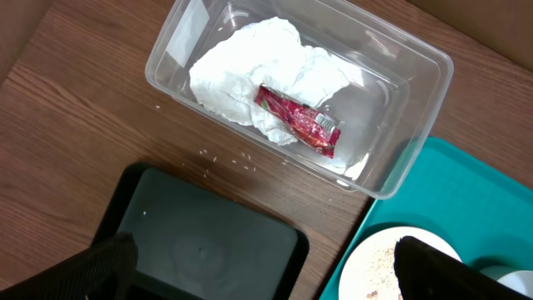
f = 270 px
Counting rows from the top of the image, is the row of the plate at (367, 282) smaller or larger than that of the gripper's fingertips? larger
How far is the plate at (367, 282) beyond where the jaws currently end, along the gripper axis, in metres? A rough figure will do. about 0.20 metres
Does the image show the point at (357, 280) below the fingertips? yes
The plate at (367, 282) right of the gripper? yes
